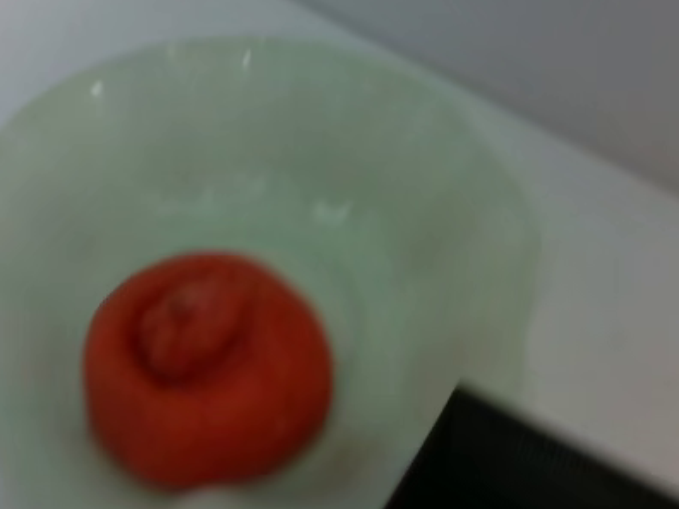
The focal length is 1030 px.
Depth of point (261, 69) from the viewer?
43.3cm.
How far is point (103, 379) from where the picture was taken?
34.0cm.
Next, the distance between point (78, 324) and point (79, 321).
0.2cm.
How far does the camera sit from point (144, 2)?
51.9cm.
Point (662, 395) is how far from the camera?
39.4cm.
From where this photo was taken, how far away is point (78, 324)?
40.0cm.
